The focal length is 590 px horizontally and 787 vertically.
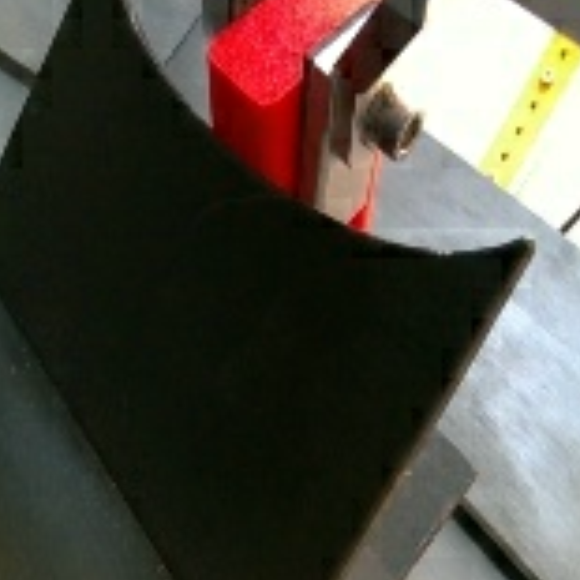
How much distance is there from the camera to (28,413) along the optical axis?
0.12m

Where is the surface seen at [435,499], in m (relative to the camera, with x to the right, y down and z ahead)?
(0.044, 0.048, 0.182)

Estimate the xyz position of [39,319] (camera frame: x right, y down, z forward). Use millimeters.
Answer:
(-61, 5, 138)

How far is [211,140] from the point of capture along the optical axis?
0.12m

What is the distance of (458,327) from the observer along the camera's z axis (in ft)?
0.32

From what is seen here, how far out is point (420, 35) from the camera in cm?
9.8

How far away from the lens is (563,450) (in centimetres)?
32.8

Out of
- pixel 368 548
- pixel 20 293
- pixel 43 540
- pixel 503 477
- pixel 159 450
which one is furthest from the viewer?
pixel 503 477

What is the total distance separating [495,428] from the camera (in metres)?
0.33

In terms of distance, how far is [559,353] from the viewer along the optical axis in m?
0.37

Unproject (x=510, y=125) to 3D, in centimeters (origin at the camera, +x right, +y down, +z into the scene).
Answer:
(18.9, -10.6, 51.5)

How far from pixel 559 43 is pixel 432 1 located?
1.533ft

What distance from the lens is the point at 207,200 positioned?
0.396ft

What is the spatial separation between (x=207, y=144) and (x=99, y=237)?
0.03 metres

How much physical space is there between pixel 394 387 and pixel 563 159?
1.680 feet

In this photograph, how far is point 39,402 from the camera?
123 millimetres

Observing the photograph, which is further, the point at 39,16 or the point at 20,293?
the point at 39,16

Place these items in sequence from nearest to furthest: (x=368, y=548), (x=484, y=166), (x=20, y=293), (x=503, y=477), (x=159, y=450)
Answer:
(x=159, y=450) → (x=20, y=293) → (x=368, y=548) → (x=503, y=477) → (x=484, y=166)

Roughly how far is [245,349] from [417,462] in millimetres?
95

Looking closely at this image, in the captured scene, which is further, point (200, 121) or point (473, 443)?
point (473, 443)

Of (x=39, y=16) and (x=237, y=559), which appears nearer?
(x=237, y=559)

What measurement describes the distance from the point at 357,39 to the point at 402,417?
2.04 inches

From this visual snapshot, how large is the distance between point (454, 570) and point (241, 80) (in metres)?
0.19
